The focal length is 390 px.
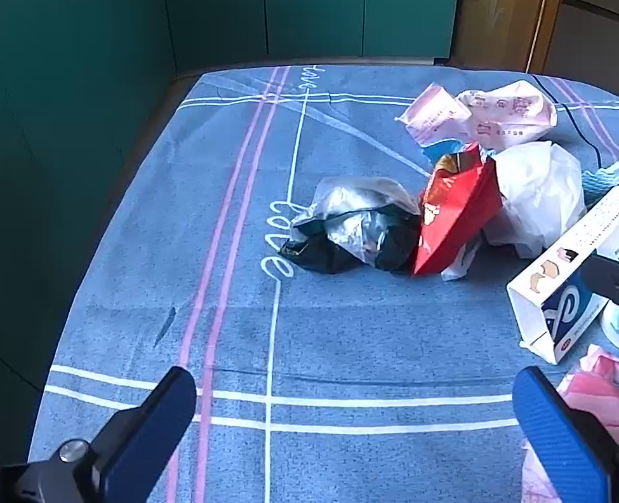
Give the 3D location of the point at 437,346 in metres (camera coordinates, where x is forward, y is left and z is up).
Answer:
(0.191, -0.066, -0.049)

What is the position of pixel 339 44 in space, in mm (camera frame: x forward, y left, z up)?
(1579, -113, 929)

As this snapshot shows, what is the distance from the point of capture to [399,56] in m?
1.631

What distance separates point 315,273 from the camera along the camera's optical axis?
0.755 feet

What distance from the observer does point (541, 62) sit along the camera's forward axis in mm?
1130

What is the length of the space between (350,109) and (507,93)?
15.0 cm

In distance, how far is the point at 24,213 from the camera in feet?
2.031

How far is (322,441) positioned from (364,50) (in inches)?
69.60

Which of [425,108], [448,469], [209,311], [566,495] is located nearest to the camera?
[566,495]

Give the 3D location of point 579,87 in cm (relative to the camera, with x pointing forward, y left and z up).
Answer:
(37.5, -33.4, 21.3)

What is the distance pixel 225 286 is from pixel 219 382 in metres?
0.061

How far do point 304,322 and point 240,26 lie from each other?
1.652 metres

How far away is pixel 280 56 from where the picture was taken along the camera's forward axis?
160.9cm

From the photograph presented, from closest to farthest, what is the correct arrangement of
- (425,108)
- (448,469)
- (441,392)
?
(448,469)
(441,392)
(425,108)

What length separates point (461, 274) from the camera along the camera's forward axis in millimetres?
213

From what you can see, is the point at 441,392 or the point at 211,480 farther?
the point at 441,392

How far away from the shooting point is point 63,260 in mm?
772

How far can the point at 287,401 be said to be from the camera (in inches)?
6.98

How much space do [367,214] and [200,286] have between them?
0.107 m

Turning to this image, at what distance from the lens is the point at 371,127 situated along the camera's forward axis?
13.27 inches

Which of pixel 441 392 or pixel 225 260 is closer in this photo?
pixel 441 392

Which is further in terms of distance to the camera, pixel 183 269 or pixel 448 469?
pixel 183 269

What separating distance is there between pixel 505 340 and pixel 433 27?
1.761 m
